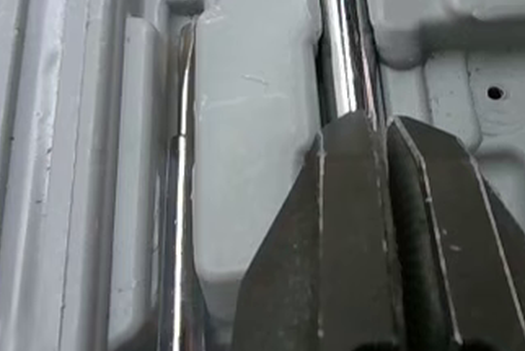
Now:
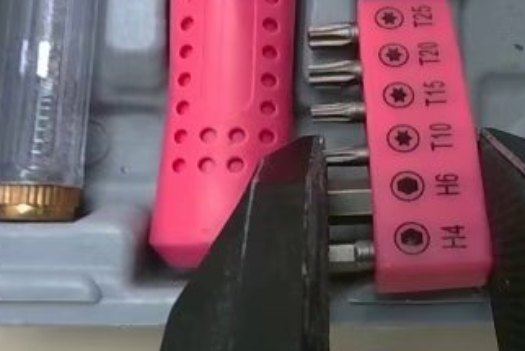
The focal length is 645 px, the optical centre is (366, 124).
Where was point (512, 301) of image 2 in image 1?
on the gripper
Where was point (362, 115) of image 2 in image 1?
moved
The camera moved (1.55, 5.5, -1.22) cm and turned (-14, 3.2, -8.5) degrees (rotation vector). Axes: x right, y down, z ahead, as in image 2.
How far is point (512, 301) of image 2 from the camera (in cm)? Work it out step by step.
In image 1: it moves with the camera, so can't triangulate
Depth: about 7.9 cm
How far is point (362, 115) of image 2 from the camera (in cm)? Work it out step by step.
In image 1: it moved, so can't triangulate
Depth: about 10.3 cm
